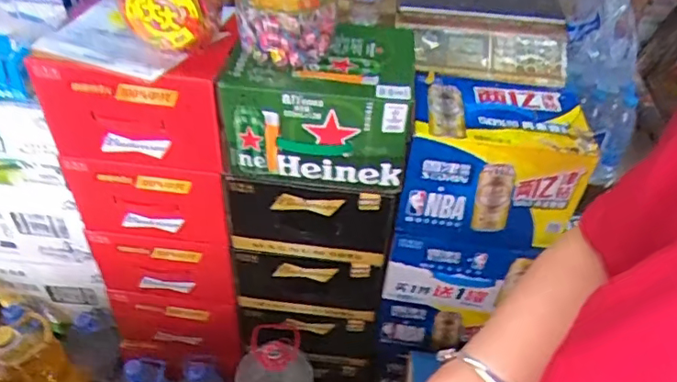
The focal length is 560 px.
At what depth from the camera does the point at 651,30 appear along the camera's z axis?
2042mm

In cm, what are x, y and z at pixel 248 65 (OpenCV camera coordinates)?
(-13.7, -19.0, 85.8)

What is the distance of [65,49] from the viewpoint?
85.2 cm

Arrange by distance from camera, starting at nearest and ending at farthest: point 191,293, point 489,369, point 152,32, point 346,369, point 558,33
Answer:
point 489,369 → point 152,32 → point 558,33 → point 191,293 → point 346,369

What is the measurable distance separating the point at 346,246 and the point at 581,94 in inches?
24.64

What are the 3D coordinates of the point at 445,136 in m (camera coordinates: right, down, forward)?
(0.154, -0.078, 0.811)

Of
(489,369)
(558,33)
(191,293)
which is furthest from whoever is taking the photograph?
(191,293)

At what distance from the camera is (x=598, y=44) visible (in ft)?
3.797

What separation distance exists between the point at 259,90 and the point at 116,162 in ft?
0.988

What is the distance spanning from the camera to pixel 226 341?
1221mm

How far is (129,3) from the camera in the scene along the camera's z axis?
2.545 ft

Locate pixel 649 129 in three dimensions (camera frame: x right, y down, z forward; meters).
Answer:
(1.157, -0.230, 2.097)

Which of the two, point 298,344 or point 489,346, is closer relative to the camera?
point 489,346

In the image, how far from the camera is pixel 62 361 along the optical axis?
1.231 metres

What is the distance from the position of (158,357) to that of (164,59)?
0.736m

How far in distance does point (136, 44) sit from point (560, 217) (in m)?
0.710

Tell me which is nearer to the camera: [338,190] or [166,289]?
[338,190]

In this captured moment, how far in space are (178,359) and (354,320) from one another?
0.438 metres

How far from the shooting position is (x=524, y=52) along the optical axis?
973 millimetres

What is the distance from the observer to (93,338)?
1266 millimetres

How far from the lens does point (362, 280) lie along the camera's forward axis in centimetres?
103.3

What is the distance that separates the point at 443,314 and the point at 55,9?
35.48 inches

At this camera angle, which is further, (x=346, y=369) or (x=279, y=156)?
(x=346, y=369)
